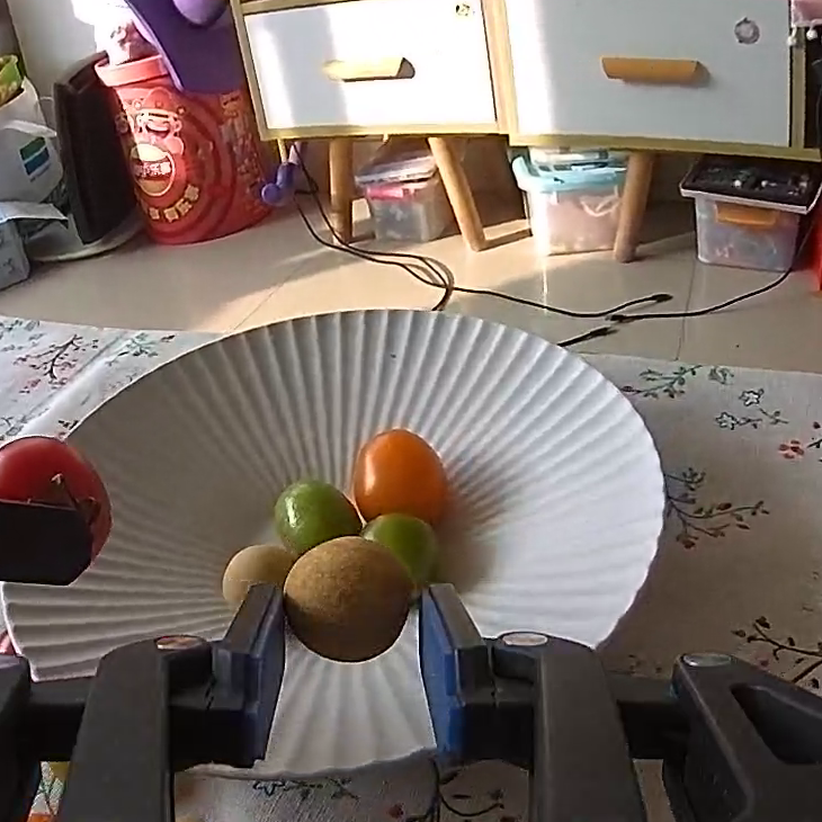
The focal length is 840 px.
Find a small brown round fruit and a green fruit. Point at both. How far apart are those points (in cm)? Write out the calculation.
Small brown round fruit: pixel (346, 592), depth: about 13.4 cm
Green fruit: pixel (314, 511), depth: about 26.1 cm
Gap in the image plane: about 1.0 cm
Depth gap = 26.1 - 13.4 = 12.7 cm
Distance = sqrt(gap in the image plane^2 + depth gap^2) = sqrt(1.0^2 + 12.7^2) = 12.7 cm
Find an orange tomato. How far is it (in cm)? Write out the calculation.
Pixel: (396, 476)
Edge pixels: (354, 472), (446, 479)
Apparent size = sqrt((446 - 354)^2 + (479 - 472)^2) = 92 px
Real size: about 3.0 cm
Distance = focal length * real size / apparent size = 840 * 3.0 / 92 = 27.4 cm
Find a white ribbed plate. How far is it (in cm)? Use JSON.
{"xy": [553, 527], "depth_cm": 24.6}
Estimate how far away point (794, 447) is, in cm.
27.8
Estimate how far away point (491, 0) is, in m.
0.934
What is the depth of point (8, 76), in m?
1.489
